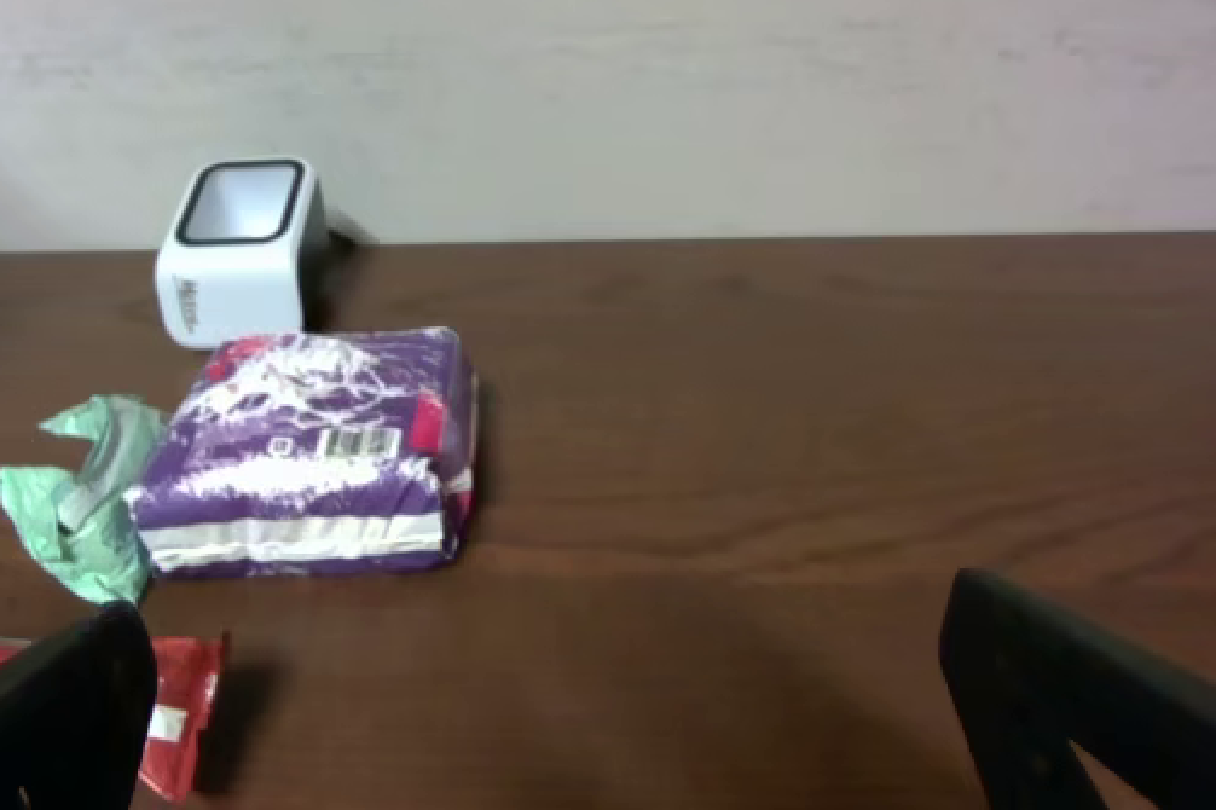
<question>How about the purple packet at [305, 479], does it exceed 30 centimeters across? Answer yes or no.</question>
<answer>no</answer>
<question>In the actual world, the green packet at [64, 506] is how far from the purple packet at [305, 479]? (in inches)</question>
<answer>My estimate is 3.8 inches.</answer>
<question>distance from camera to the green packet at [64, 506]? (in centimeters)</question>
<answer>Looks like 30.6 centimeters.</answer>
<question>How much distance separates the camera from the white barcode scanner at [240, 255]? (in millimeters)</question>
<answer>I'd estimate 470 millimeters.</answer>
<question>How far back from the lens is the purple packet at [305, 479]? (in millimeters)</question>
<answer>The purple packet at [305, 479] sits about 301 millimeters away.</answer>
